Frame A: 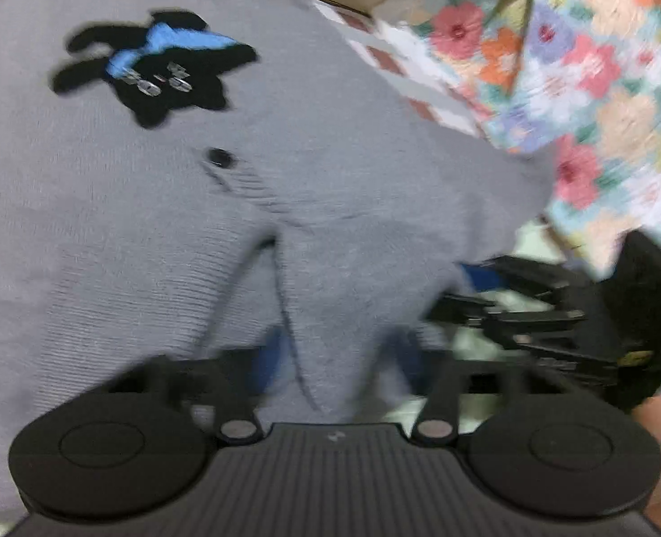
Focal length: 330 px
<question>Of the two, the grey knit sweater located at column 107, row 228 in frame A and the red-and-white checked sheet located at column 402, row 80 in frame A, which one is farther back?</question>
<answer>That would be the red-and-white checked sheet.</answer>
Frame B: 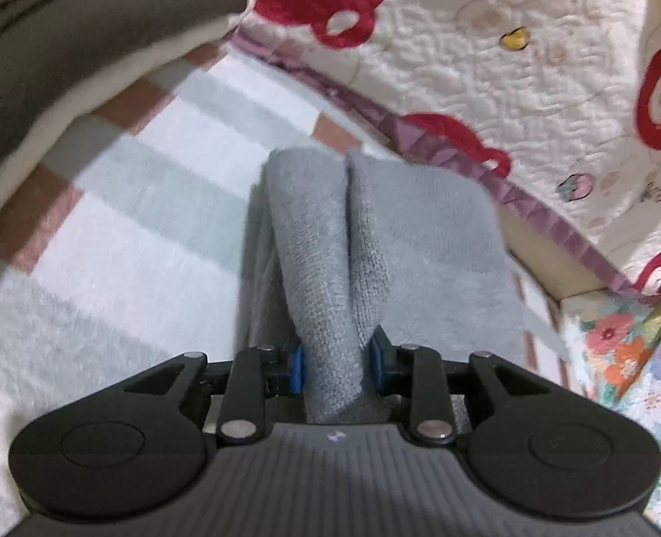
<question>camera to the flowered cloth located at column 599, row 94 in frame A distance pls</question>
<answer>48.0cm or so.</answer>
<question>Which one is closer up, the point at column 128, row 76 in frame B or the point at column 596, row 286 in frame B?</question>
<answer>The point at column 128, row 76 in frame B is in front.</answer>
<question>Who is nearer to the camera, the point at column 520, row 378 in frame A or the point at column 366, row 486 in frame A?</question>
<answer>Should be the point at column 366, row 486 in frame A.</answer>
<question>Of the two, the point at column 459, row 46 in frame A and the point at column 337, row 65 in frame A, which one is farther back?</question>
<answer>The point at column 459, row 46 in frame A is further away.</answer>
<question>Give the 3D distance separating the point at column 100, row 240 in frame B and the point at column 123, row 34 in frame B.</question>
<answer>Roughly 11.3cm in a straight line.</answer>
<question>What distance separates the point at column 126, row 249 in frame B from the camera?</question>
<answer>Estimated at 16.1cm.</answer>
